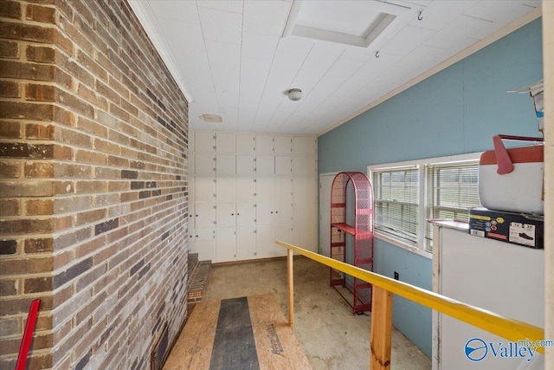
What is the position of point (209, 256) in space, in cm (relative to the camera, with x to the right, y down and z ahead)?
(-152, 161, 454)

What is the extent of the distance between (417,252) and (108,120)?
297 centimetres

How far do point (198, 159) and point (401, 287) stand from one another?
4431 millimetres

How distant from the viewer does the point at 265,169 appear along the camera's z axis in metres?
4.86

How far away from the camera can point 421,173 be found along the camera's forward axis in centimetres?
226

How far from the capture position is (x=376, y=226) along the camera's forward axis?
3.10m

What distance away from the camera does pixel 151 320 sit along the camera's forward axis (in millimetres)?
1534

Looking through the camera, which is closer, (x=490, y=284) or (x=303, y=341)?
(x=490, y=284)

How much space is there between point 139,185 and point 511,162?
2.15 metres

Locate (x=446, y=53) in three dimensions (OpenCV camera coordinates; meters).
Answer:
(1.51, -1.17, 1.79)

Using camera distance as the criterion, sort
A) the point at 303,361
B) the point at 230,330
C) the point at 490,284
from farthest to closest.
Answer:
1. the point at 230,330
2. the point at 303,361
3. the point at 490,284

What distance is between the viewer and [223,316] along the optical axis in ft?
7.77

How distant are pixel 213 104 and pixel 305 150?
267 centimetres

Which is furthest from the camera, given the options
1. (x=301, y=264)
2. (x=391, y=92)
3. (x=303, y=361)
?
(x=301, y=264)

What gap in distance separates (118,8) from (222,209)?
3838 millimetres

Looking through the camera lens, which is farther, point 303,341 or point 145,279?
point 303,341

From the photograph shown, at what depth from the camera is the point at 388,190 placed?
294 centimetres

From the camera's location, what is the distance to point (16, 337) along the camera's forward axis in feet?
2.30

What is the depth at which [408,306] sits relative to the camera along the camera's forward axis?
2.41 m

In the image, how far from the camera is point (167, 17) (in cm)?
139

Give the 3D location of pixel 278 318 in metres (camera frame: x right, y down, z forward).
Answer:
(0.01, 1.53, 2.30)

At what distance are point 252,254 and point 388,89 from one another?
4.11 metres

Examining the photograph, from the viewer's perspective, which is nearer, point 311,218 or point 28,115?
point 28,115
